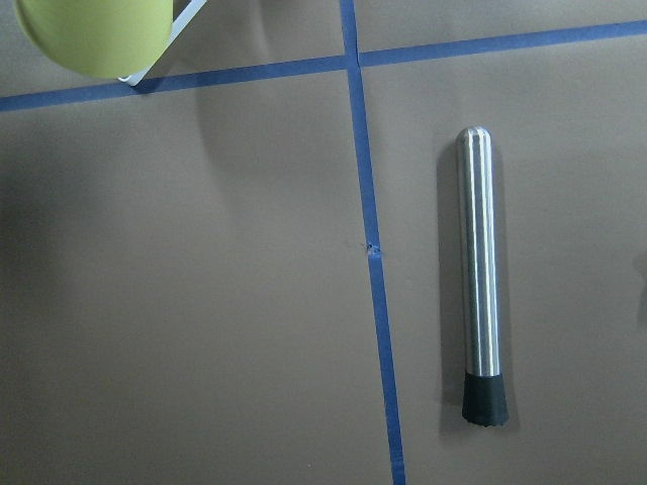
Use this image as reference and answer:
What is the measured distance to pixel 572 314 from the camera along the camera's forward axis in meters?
0.349

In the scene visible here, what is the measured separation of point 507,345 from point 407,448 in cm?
10.9

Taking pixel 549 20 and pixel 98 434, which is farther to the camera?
pixel 98 434

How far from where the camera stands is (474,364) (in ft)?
1.096

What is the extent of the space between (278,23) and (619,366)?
1.161 feet

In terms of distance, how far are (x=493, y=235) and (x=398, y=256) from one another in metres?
0.067

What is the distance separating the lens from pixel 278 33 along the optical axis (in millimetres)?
326

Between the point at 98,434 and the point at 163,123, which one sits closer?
the point at 163,123

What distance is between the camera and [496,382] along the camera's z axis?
332 mm

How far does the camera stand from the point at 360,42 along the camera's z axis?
1.074 ft

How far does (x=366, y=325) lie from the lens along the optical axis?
1.141 ft

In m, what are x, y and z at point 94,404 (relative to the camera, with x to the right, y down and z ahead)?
(-0.172, 0.120, 0.351)

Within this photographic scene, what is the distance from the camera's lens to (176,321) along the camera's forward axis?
34.6cm

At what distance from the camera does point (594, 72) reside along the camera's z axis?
1.085ft

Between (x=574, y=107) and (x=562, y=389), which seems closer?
(x=574, y=107)

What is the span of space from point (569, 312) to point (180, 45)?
340 millimetres

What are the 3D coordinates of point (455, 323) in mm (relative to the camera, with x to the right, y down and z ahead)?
(97, 58, 348)

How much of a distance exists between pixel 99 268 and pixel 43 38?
171mm

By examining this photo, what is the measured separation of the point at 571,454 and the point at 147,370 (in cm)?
32.9

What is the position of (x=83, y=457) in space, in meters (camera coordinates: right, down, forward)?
(-0.183, 0.161, 0.356)

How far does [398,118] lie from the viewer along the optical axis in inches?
13.10
